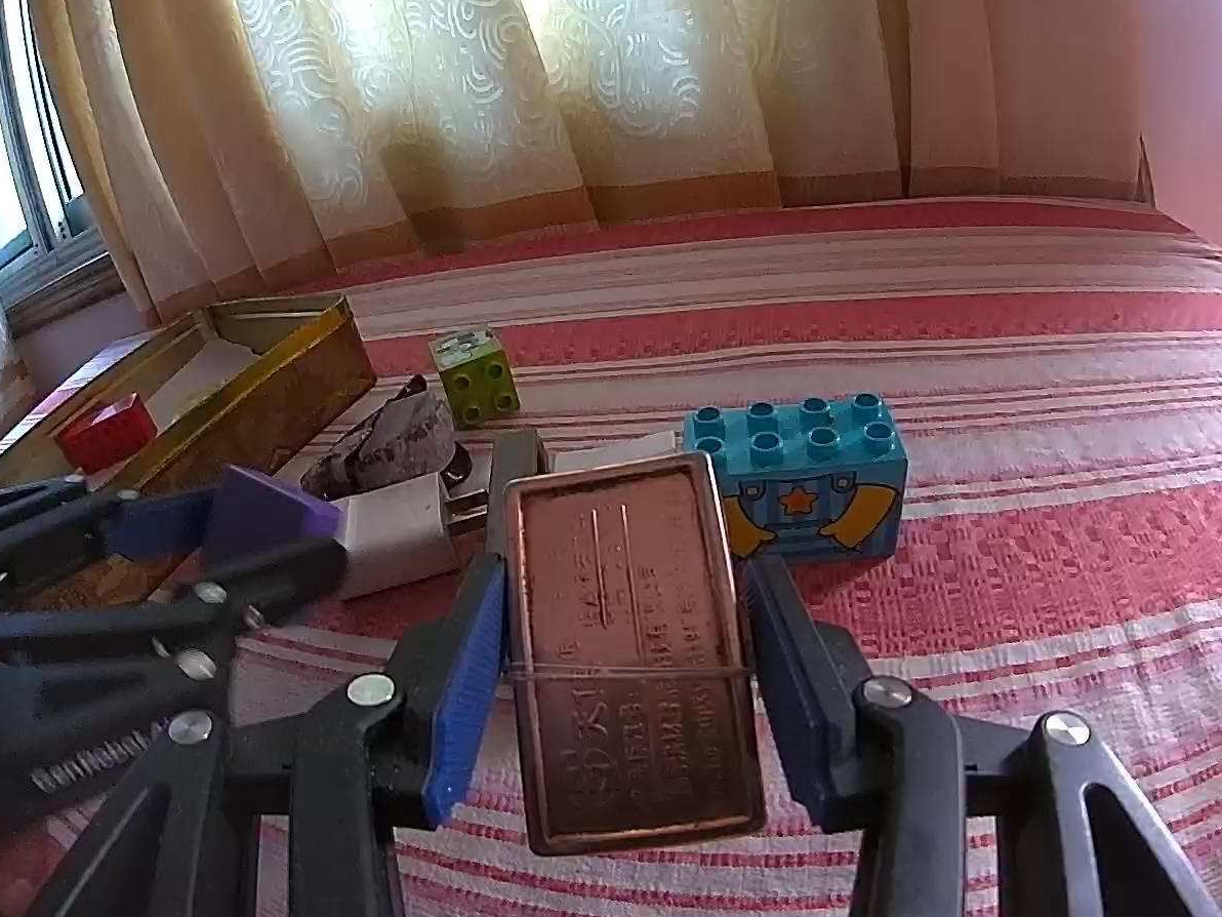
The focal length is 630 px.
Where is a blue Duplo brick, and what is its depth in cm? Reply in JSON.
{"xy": [796, 464], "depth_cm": 16.5}
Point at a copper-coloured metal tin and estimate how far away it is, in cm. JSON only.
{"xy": [630, 655], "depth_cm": 10.1}
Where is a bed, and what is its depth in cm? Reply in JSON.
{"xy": [1076, 624], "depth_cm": 13.6}
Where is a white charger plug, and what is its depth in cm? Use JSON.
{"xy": [400, 531], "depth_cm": 19.4}
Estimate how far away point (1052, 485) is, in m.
0.183
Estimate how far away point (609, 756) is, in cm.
9.2
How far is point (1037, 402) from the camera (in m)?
0.221
